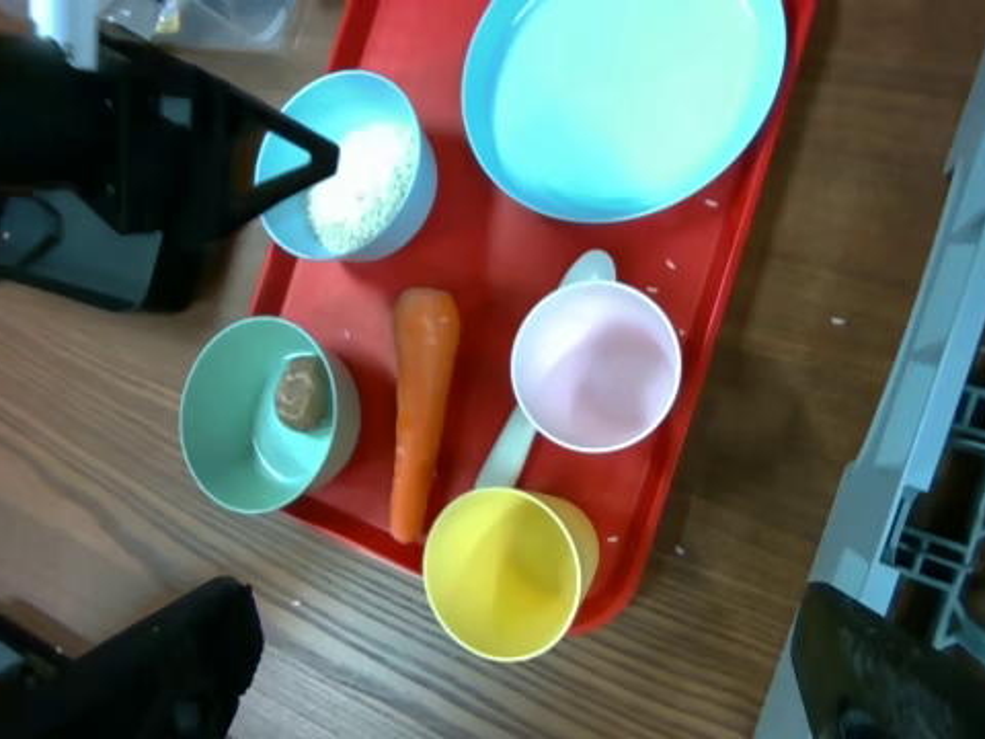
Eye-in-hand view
Q1. Shifting the gripper to the camera's left: is that moving closer to the carrot?
A1. yes

Q2. Suppose the photo is turned upside down. Does the carrot end up nearer the bottom than the yellow cup?
A2. yes

